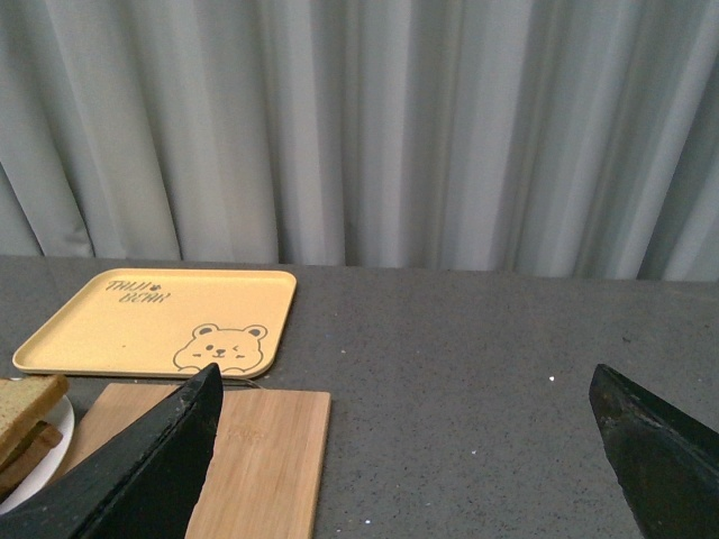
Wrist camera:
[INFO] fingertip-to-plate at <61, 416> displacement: Left 12 inches / down 10 inches / forward 9 inches
